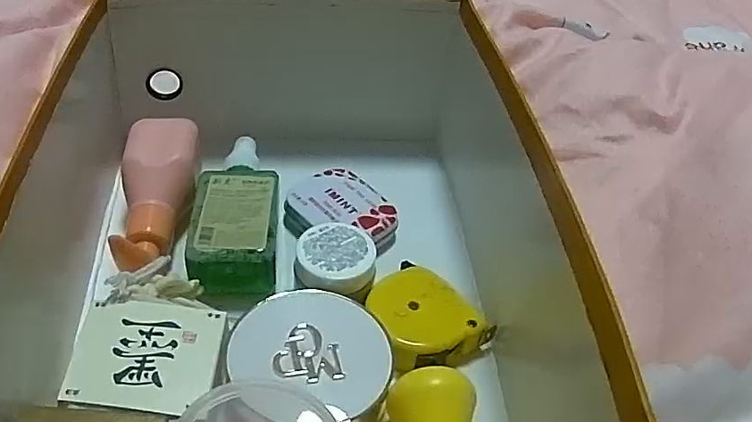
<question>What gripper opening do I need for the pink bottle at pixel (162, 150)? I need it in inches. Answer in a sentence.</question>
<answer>The real width of the pink bottle at pixel (162, 150) is roughly 1.4 inches.</answer>
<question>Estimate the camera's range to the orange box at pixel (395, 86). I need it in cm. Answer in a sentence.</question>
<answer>The camera is separated from the orange box at pixel (395, 86) by 40.6 centimetres.</answer>
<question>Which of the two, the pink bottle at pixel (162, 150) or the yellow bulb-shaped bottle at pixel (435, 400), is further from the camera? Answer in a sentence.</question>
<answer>Of the pink bottle at pixel (162, 150) and the yellow bulb-shaped bottle at pixel (435, 400), the one sitting further away is the pink bottle.</answer>
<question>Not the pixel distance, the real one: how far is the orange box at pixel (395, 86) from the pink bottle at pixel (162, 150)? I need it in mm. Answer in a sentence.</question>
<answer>The 3D distance between the orange box at pixel (395, 86) and the pink bottle at pixel (162, 150) comes to 152 millimetres.</answer>
